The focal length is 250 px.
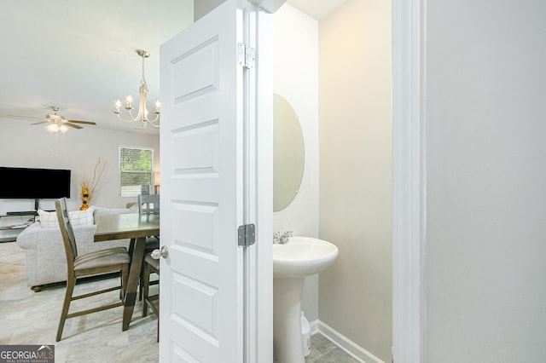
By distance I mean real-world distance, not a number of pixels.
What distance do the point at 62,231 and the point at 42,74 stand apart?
270 centimetres

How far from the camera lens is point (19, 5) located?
2.15 metres

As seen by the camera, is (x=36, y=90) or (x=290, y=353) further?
(x=36, y=90)

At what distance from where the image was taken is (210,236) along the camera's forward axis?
1.15 m

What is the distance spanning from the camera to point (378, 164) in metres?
1.67

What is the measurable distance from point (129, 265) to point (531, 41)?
2824 millimetres

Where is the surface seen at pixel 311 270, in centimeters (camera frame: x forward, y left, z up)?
(139, -22, -49)

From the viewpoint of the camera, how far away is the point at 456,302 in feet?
1.57

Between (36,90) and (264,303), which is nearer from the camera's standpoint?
(264,303)

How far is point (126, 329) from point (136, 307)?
17.5 inches

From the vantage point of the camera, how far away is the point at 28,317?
7.72ft

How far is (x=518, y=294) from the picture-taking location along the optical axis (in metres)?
0.44

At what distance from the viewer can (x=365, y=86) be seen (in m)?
1.73

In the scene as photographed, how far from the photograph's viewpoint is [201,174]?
120 cm

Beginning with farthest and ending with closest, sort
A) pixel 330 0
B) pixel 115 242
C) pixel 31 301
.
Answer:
pixel 115 242, pixel 31 301, pixel 330 0

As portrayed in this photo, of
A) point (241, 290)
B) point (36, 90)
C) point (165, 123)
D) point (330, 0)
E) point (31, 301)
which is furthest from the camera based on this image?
point (36, 90)

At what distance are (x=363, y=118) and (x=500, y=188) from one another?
140cm

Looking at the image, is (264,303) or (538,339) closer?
(538,339)

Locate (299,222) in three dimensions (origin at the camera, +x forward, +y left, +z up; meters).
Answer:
(1.97, -0.21, -0.33)

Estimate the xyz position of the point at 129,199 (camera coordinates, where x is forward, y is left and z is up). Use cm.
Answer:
(705, 404, -52)

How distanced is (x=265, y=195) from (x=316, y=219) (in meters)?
1.04

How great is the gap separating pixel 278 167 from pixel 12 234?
683cm

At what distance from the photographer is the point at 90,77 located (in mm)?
3537
